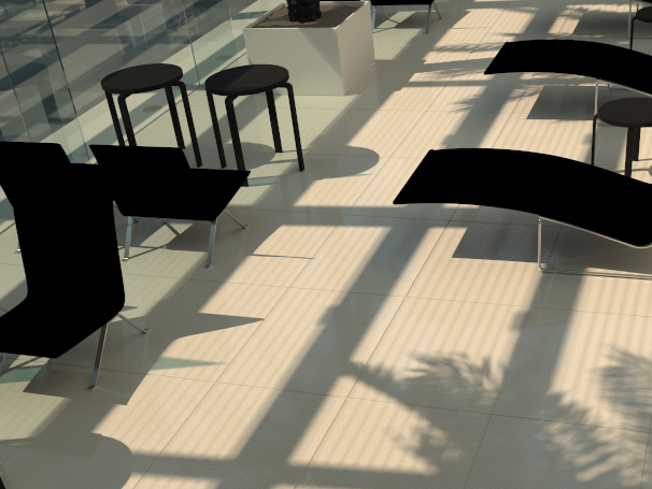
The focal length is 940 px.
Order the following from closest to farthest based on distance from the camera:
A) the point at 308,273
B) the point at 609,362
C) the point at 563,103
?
the point at 609,362 < the point at 308,273 < the point at 563,103

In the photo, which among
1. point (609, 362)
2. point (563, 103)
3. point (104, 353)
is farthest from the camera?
point (563, 103)

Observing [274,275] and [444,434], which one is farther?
[274,275]

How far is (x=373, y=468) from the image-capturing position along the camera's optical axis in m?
4.60

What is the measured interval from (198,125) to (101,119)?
3.17 ft

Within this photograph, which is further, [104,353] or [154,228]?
[154,228]

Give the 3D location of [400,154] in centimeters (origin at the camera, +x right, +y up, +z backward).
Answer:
(65, 75, -832)

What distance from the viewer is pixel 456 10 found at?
12.3 metres

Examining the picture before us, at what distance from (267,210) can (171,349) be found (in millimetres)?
2008

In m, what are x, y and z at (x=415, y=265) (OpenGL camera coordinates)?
(0.61, -0.15, -6.48)

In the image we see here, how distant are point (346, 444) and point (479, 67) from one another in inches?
248

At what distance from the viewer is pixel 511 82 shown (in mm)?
9669

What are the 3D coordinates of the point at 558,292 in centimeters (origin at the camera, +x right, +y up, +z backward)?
(148, -30, -593)

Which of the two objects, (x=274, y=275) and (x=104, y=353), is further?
(x=274, y=275)

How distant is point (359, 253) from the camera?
675 centimetres

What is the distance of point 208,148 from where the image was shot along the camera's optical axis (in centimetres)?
896

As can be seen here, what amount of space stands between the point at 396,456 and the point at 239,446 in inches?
33.5

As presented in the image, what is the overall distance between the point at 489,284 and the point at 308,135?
3313 mm

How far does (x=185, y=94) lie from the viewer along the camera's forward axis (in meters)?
8.32

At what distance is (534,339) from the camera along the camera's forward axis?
5483 mm

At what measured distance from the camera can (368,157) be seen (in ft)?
27.3

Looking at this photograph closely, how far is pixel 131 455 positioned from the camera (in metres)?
4.95

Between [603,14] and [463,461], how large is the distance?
823 centimetres
